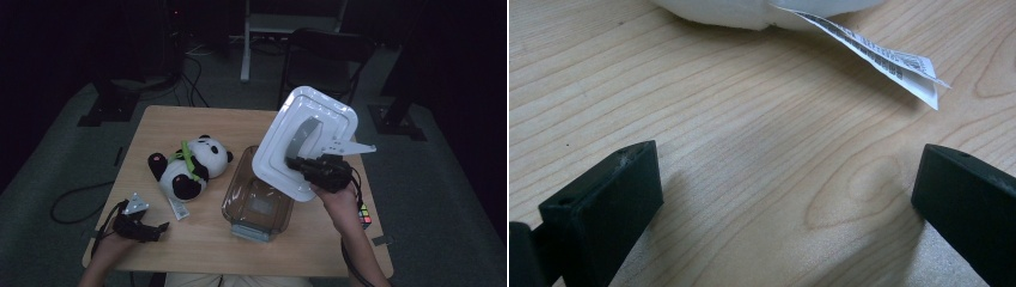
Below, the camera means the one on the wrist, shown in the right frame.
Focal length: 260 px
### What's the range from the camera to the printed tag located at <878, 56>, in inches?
Around 4.5 in.

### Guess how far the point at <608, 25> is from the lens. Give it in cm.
Around 13.3 cm.

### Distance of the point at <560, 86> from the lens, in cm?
Around 11.7 cm.

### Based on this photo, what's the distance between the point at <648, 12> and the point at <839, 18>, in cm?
Around 10.2 cm.

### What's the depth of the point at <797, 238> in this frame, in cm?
Around 9.0 cm.

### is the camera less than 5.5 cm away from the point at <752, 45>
No.

